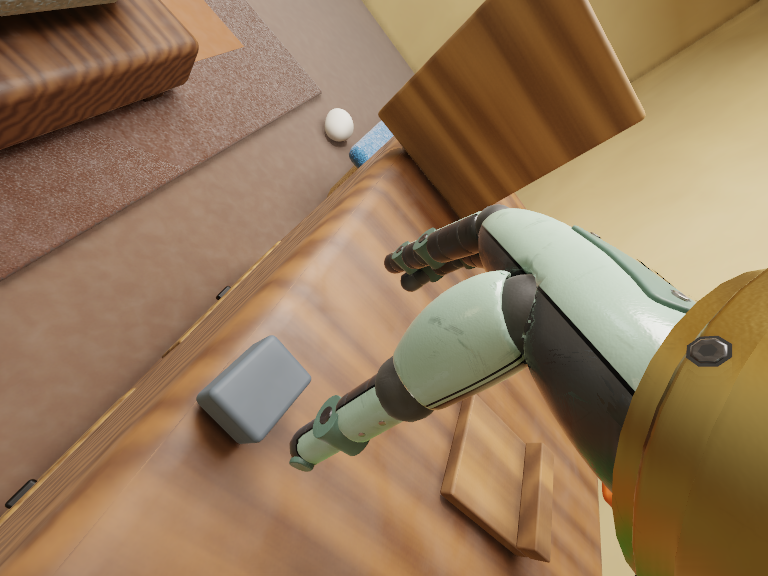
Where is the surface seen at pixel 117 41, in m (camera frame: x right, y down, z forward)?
(-0.660, -0.610, 0.857)

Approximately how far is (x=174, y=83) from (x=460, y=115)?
3.612 feet

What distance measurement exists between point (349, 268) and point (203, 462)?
0.588ft

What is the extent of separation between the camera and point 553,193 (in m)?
1.825

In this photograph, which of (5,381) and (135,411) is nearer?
(135,411)

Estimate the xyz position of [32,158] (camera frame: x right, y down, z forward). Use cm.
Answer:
(-87.1, -32.1, 85.8)

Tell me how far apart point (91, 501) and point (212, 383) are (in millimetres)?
71

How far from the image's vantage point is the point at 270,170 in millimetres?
1373

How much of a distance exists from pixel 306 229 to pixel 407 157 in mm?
159

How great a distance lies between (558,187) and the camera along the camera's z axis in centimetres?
183.4

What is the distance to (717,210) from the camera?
3.379 ft

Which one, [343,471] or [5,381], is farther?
[5,381]

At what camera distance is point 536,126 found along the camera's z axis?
0.370 metres

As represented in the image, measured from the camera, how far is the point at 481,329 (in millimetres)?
75

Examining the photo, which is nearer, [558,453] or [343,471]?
[343,471]

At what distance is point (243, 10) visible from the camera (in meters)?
1.536

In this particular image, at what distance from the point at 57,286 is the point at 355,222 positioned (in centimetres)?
90.2

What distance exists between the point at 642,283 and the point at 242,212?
1316 mm

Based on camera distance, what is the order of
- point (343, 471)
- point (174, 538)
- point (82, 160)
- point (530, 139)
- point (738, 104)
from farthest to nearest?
point (738, 104), point (82, 160), point (530, 139), point (343, 471), point (174, 538)

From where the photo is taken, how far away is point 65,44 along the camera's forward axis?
0.775 metres

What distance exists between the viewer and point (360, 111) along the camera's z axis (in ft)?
6.334

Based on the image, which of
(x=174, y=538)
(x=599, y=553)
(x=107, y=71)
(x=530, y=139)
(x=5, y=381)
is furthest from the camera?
(x=107, y=71)

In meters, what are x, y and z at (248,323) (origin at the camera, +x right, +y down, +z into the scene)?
(-0.095, 0.025, 0.243)
